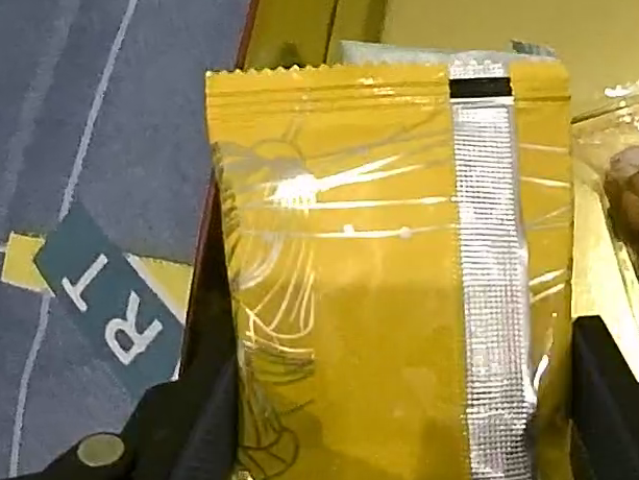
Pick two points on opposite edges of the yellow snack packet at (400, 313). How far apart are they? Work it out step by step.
Real size ≈ 5.4 cm
Opposite edges: (232, 322), (572, 304)
Apparent size = √((572 − 232)² + (322 − 304)²) = 340 px
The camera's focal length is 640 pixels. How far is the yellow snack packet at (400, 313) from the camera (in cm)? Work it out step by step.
Depth = focal length × real size ÷ apparent size = 640 × 5.4 ÷ 340 = 10.2 cm
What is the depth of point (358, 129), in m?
0.101
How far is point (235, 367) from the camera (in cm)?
9.5
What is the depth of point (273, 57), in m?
0.147
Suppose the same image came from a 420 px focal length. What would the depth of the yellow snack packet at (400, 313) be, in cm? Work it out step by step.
Depth = focal length × real size ÷ apparent size = 420 × 5.4 ÷ 340 = 6.7 cm
